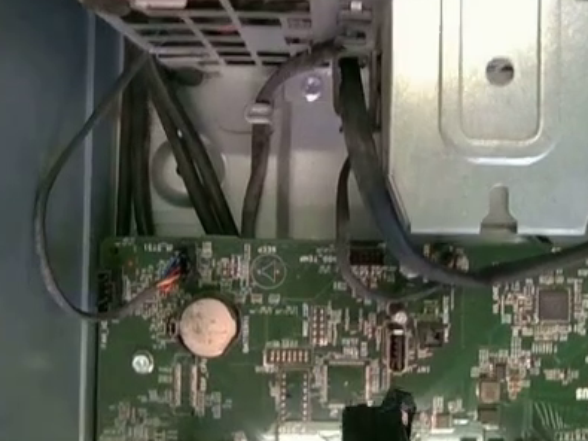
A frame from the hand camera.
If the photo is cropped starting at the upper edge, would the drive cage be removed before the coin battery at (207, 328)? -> yes
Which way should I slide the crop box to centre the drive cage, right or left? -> right
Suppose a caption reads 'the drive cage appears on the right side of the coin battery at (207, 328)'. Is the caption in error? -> no
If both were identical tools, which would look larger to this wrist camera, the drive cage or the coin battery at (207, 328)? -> the drive cage
